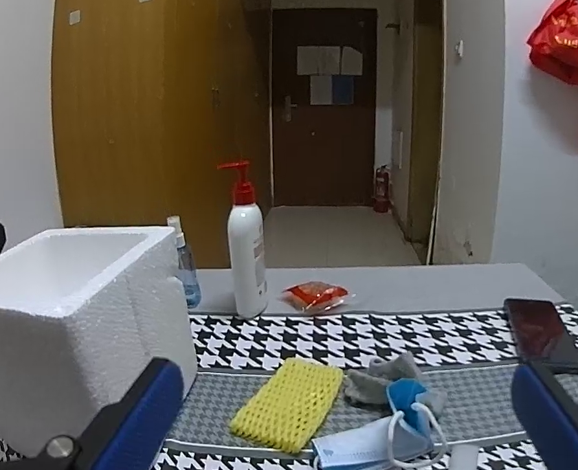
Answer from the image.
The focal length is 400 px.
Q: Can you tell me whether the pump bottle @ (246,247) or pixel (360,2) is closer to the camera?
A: pump bottle @ (246,247)
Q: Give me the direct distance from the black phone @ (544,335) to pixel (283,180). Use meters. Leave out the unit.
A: 3.75
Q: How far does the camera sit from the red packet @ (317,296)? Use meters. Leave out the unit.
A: 0.52
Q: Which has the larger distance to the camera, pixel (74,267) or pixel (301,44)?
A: pixel (301,44)
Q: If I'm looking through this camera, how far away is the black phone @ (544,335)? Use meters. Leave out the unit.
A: 0.40
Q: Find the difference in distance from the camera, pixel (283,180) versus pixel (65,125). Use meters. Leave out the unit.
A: 2.55
